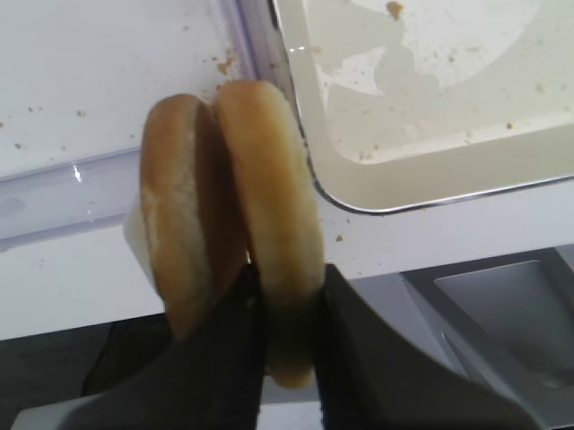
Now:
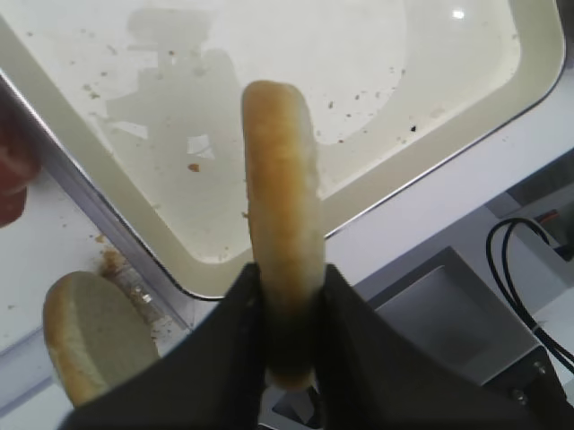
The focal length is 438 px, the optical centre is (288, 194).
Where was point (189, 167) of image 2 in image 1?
[390, 5]
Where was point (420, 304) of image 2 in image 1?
[496, 291]
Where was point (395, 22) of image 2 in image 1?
out of view
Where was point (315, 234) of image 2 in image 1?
moved
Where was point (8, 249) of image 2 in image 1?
[101, 32]
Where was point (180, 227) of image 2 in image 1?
[334, 94]
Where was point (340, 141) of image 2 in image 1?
out of view
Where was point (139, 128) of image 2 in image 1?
out of view
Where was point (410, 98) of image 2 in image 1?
out of view
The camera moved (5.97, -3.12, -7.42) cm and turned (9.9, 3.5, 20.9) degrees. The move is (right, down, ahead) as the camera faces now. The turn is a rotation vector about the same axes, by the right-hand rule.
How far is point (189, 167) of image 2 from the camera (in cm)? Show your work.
Same point in image 1: (390, 5)
Lens distortion: small
Corrected for the turn = (390, 5) rotated by (-9.9, -3.5, -20.9) degrees = (302, 72)
Parallax in x = 302 - 189 = 113 px
Pixels from centre = 302 - 288 = 14 px
Depth = (focal length * move right - pixels from centre * move ahead) / parallax = (438 * 5.97 - 14 * (-7.42)) / 113 = (2614.86 - (-103.88)) / 113 = 2718.74 / 113 = 24.1 cm
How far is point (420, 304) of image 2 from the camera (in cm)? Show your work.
Same point in image 1: (496, 291)
Lens distortion: small
Corrected for the turn = (496, 291) rotated by (-9.9, -3.5, -20.9) degrees = (506, 290)
Parallax in x = 506 - 420 = 86 px
Pixels from centre = 506 - 288 = 218 px
Depth = (focal length * move right - pixels from centre * move ahead) / parallax = (438 * 5.97 - 218 * (-7.42)) / 86 = (2614.86 - (-1617.56)) / 86 = 4232.42 / 86 = 49.2 cm
